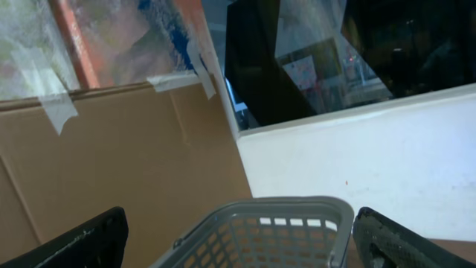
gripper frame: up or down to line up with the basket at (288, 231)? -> down
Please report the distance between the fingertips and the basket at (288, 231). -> 40.9 cm
